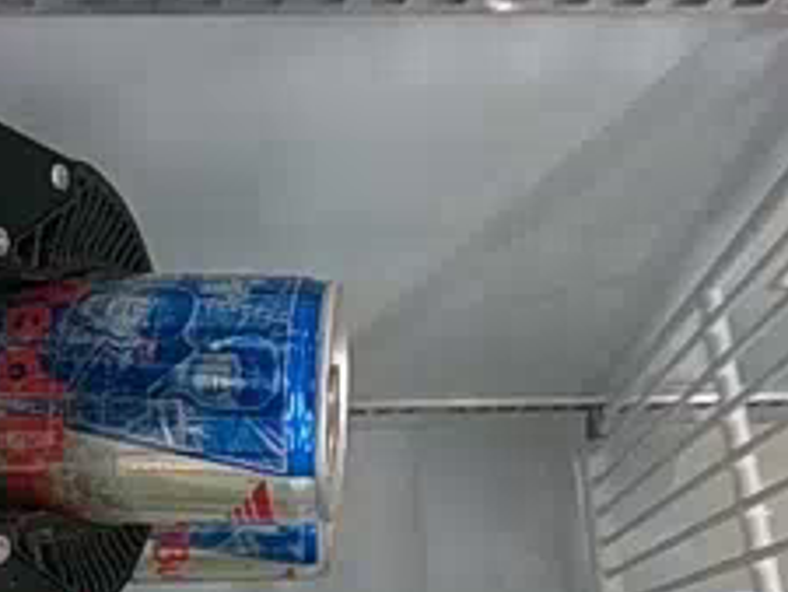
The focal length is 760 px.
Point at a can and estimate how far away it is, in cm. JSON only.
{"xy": [110, 401], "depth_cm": 14.2}
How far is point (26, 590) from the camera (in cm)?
13.3
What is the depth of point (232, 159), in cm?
22.9
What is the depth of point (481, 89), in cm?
20.4
